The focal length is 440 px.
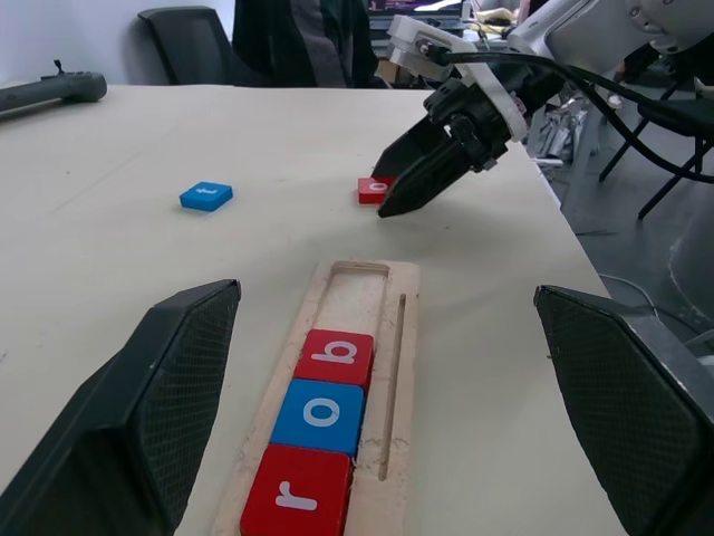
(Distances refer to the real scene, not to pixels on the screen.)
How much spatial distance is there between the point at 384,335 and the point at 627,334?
0.134m

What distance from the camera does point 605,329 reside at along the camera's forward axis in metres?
0.075

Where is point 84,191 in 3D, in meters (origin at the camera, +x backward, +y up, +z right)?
(-0.359, 0.066, -0.227)

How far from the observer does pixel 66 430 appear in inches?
2.20

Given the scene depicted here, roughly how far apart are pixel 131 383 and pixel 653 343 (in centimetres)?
7.7

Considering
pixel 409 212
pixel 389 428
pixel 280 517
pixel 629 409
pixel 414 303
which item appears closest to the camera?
pixel 629 409

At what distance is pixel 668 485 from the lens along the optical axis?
6.1cm

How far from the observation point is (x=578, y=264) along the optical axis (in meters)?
0.260

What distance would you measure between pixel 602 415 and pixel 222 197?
0.306 m

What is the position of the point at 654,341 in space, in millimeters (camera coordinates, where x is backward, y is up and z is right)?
(-68, -11, 46)

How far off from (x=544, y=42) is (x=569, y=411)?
9.78 inches

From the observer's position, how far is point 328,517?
122 mm

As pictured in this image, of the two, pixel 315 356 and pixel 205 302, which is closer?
pixel 205 302

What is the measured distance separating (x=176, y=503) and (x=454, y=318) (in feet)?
0.545

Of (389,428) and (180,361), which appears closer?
(180,361)

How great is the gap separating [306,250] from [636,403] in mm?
222

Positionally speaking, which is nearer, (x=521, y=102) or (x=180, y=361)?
(x=180, y=361)

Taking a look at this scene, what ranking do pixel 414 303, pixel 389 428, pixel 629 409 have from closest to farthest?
pixel 629 409 < pixel 389 428 < pixel 414 303

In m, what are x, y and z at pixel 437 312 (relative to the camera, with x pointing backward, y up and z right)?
(-0.220, -0.020, 0.039)

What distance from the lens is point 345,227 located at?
0.299 meters

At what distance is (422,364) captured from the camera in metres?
0.188

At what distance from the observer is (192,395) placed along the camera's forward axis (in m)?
0.073

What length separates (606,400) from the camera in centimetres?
7.4
